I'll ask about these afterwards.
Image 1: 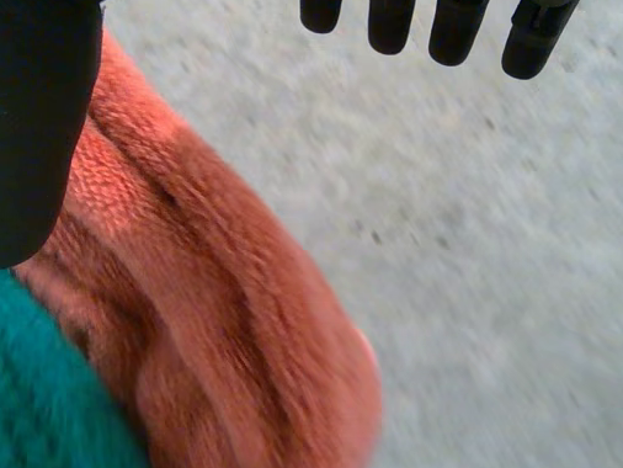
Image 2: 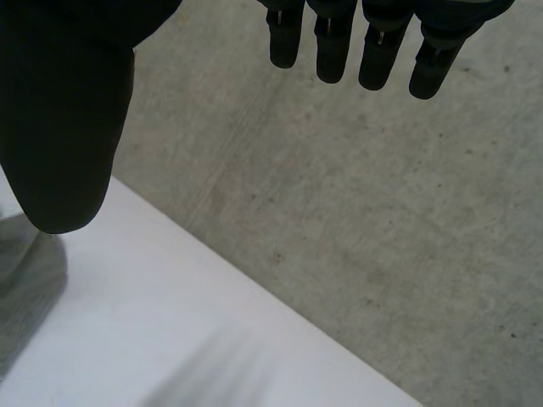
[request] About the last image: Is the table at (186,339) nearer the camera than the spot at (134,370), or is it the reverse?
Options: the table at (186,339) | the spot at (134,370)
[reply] the spot at (134,370)
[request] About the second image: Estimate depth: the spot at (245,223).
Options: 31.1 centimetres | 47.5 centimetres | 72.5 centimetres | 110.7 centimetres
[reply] 72.5 centimetres
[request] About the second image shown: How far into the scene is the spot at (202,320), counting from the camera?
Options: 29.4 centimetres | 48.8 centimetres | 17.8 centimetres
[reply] 48.8 centimetres
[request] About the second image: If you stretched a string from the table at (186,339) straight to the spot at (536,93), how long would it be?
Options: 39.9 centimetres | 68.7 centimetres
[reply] 68.7 centimetres
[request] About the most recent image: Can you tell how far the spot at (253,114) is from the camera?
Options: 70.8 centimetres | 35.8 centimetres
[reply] 70.8 centimetres
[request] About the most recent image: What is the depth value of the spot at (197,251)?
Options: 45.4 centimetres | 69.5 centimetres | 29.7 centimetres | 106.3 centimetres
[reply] 69.5 centimetres
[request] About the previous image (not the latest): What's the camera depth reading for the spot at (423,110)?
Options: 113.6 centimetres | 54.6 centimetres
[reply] 54.6 centimetres
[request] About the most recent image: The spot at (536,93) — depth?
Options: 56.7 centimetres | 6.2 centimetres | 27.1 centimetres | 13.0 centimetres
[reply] 56.7 centimetres
